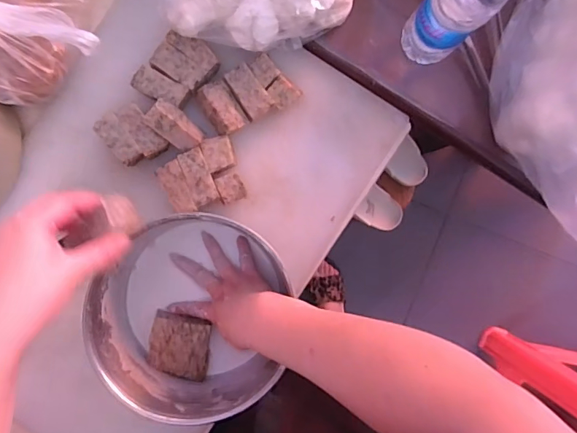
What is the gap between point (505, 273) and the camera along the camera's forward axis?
180.1 cm

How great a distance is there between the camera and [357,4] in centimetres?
58.4

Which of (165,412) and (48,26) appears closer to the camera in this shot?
(48,26)

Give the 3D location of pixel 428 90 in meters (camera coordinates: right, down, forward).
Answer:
(0.180, -0.164, 0.597)

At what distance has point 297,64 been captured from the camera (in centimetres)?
57.9

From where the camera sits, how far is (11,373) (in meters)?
0.315

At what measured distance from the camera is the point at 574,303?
1.612 meters

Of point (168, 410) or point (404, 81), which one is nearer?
point (168, 410)

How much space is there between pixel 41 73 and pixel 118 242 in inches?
10.42

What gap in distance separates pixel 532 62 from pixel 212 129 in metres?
0.371

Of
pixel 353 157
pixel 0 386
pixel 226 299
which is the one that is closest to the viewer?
pixel 0 386

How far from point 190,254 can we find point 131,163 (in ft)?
0.440

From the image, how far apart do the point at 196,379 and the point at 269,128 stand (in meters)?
0.323

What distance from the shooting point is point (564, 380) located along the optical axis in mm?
1059

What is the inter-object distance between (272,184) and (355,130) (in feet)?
0.417

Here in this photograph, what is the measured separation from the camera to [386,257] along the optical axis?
140.2 centimetres

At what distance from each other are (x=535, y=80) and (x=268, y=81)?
295 millimetres

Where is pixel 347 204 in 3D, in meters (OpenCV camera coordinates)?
(0.075, -0.016, 0.591)

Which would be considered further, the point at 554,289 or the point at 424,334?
the point at 554,289

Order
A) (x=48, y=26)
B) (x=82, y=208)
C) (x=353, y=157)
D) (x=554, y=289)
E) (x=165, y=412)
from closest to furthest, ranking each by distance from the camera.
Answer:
(x=82, y=208) < (x=48, y=26) < (x=165, y=412) < (x=353, y=157) < (x=554, y=289)

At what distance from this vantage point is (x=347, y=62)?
1.883 ft

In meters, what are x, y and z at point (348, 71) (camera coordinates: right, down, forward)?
(0.075, -0.184, 0.580)

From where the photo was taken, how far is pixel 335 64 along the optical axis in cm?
58.0
